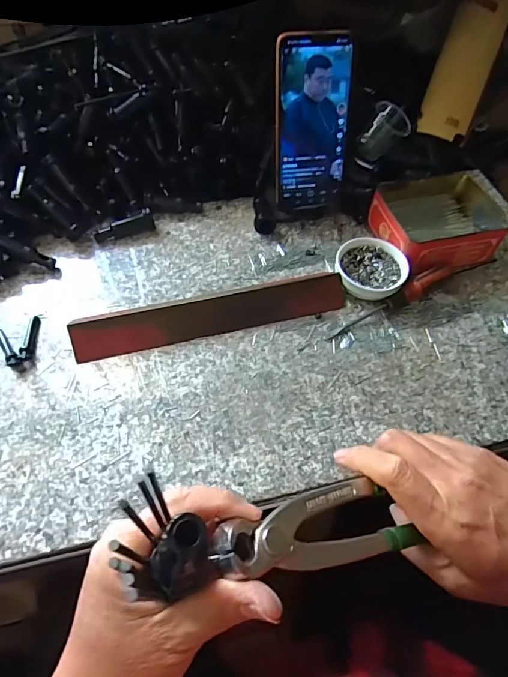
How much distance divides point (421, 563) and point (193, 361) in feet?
0.787

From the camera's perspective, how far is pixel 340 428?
1.217 feet

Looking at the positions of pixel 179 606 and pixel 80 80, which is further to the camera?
pixel 80 80

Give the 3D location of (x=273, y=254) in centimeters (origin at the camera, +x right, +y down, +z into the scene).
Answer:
(2.2, -9.4, 48.6)

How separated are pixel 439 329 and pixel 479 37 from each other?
1.481 ft

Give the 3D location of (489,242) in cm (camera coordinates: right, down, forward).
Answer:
(25.3, -10.4, 46.9)

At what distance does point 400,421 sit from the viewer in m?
0.378

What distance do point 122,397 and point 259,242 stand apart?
233 millimetres

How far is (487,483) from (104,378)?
12.04 inches

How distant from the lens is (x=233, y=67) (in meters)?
0.502

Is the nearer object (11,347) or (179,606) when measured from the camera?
(179,606)

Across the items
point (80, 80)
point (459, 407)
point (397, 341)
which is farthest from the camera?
point (80, 80)

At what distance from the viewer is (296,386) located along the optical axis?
39.2 centimetres

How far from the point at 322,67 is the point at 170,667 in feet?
1.585

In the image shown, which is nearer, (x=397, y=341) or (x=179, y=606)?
(x=179, y=606)

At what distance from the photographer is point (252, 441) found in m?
0.361

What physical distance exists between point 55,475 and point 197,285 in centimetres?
22.1

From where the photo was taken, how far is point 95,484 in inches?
13.21

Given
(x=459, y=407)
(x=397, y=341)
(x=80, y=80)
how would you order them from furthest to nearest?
(x=80, y=80), (x=397, y=341), (x=459, y=407)

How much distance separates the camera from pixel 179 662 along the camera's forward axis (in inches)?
7.49

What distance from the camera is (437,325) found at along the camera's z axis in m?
0.440

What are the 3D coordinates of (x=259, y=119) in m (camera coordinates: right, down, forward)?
(0.007, -0.259, 0.514)

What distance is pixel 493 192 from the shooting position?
573 mm
